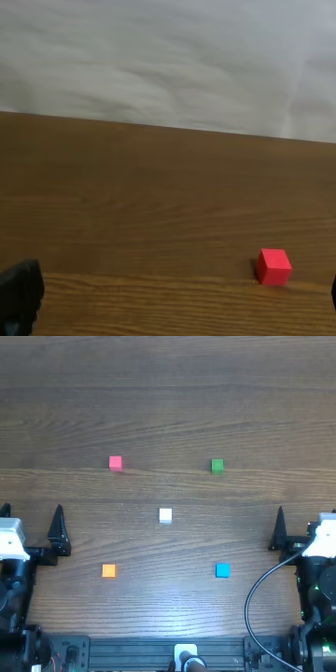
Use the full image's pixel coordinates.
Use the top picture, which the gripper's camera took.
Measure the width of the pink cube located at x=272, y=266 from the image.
roughly 4cm

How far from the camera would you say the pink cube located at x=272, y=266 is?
roughly 30cm

